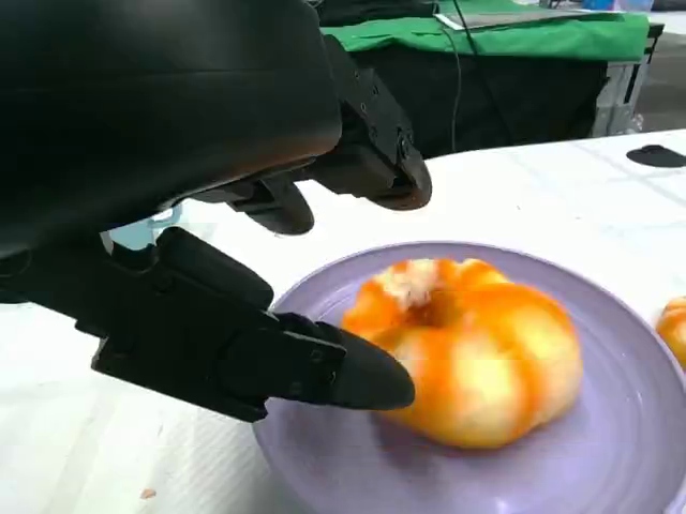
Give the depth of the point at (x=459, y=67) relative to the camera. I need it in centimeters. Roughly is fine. About 71 cm.
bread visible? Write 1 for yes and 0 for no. 1
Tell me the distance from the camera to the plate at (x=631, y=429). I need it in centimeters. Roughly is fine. About 18 cm.
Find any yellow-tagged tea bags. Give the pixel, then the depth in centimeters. This photo doesn't show any yellow-tagged tea bags.
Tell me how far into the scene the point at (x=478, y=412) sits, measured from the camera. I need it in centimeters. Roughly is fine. About 15 cm.
